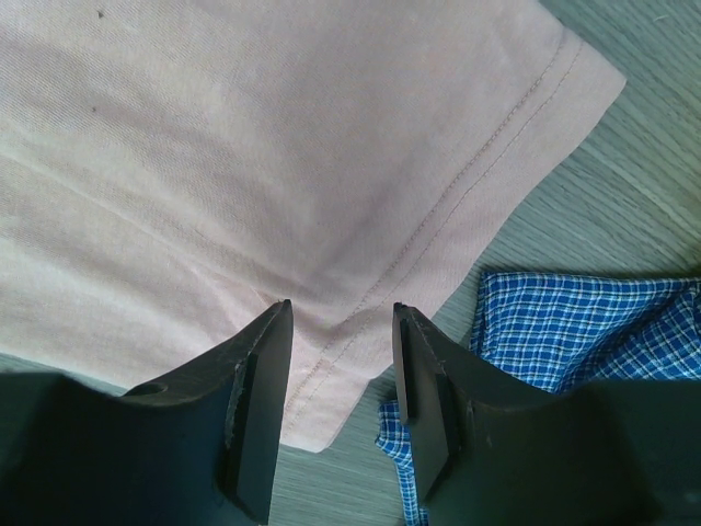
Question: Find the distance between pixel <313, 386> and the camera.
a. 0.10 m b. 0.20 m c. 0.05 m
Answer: b

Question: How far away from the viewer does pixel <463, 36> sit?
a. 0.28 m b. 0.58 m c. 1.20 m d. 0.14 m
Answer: d

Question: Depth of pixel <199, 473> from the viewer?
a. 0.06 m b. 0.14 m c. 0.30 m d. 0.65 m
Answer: a

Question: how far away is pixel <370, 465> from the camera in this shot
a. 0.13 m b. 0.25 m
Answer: b

